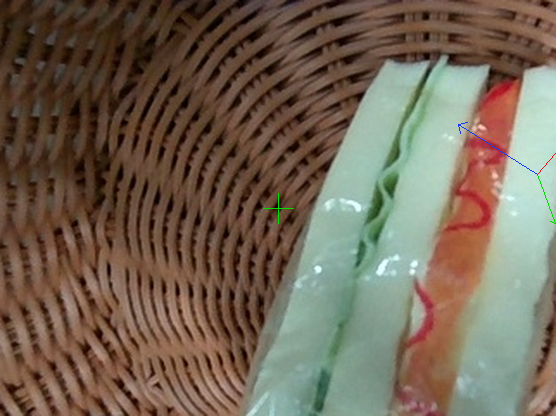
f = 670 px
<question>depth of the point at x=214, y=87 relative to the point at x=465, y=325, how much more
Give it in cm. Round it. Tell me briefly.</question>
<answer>Around 7 cm deeper.</answer>
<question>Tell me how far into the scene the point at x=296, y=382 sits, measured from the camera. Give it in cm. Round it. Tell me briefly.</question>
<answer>Approximately 12 cm.</answer>
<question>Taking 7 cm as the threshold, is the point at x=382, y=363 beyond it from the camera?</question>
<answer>Yes</answer>
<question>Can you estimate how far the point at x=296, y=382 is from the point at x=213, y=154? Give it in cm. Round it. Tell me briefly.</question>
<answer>~9 cm</answer>
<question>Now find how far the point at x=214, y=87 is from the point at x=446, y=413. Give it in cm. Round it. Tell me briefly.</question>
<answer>Somewhere around 12 cm.</answer>
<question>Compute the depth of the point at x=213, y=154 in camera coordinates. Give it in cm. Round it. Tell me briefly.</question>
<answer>Depth: 20 cm.</answer>
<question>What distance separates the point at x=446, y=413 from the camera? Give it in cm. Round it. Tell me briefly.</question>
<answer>Depth: 12 cm.</answer>
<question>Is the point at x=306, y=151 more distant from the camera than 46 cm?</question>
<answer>No</answer>
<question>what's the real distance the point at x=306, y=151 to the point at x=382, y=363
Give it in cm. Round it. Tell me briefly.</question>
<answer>Close to 8 cm.</answer>
